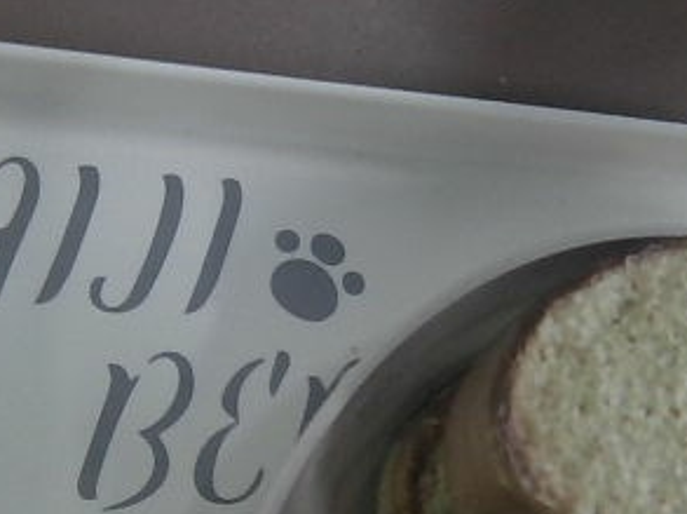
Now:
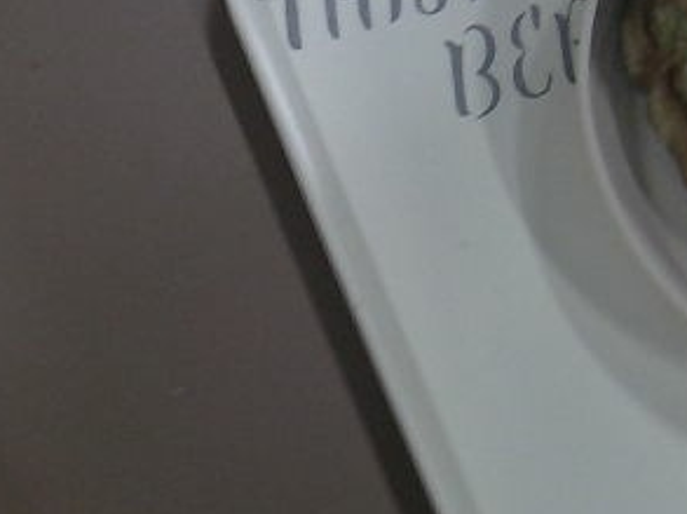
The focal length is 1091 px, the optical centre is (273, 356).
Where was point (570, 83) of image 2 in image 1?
[292, 498]
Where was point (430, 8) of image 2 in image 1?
[112, 300]
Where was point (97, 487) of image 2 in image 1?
out of view
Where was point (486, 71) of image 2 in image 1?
[158, 434]
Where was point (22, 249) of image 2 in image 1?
out of view
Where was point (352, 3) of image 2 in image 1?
out of view
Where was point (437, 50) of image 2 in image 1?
[91, 372]
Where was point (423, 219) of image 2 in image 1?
out of view
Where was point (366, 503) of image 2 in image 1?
out of view
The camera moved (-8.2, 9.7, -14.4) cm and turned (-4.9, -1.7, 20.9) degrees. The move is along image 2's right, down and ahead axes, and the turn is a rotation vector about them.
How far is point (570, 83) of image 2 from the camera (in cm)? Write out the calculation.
Same point in image 1: (292, 498)
Lens distortion: small
With the camera's turn undone = (292, 498) rotated by (4.9, 1.7, -20.9) degrees = (356, 384)
Parallax in y = 384 - 83 = 301 px
Pixels from centre = 384 - 356 = 28 px
Depth = (focal length × move down - pixels from centre × move ahead) / parallax = (1091 × 9.7 - 28 × (-14.4)) / 301 = (10582.7 - (-403.2)) / 301 = 10985.9 / 301 = 36.5 cm
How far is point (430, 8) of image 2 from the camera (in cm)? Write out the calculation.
Same point in image 1: (112, 300)
Lens distortion: small
With the camera's turn undone = (112, 300) rotated by (4.9, 1.7, -20.9) degrees = (117, 264)
Parallax in x = 117 - 430 = -313 px
Pixels from centre = 117 - 273 = -156 px
Depth = (focal length × move right - pixels from centre × move ahead) / parallax = (1091 × (-8.2) - (-156) × (-14.4)) / (-313) = (-8946.2 - 2246.4) / (-313) = -11192.6 / (-313) = 35.8 cm
